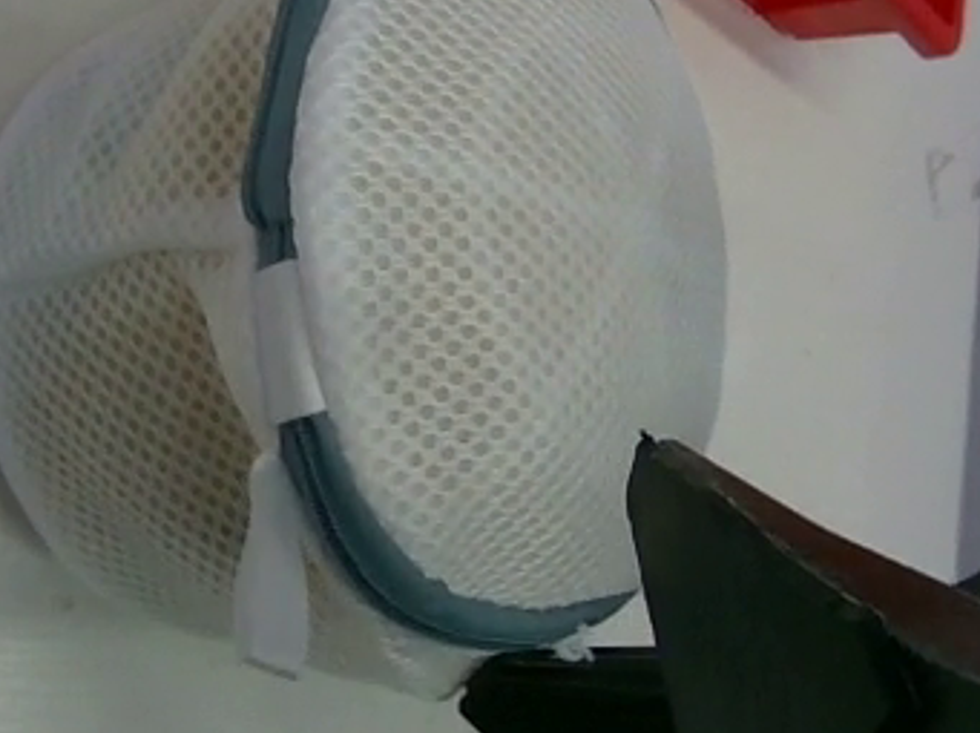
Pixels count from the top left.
(1) How much more must the gripper move forward for its fingers to be level with the laundry bag at <340, 274>? Answer in a sentence.
Solution: Counting only the direction the gripper points, the laundry bag at <340, 274> is ahead of the jaw tips by 37 mm.
(2) How far must the arm move sideways so the gripper is aligned with the laundry bag at <340, 274>? Answer in a sentence.
Solution: Lining my fingers up with the laundry bag at <340, 274> takes a sideways move of 3 mm right.
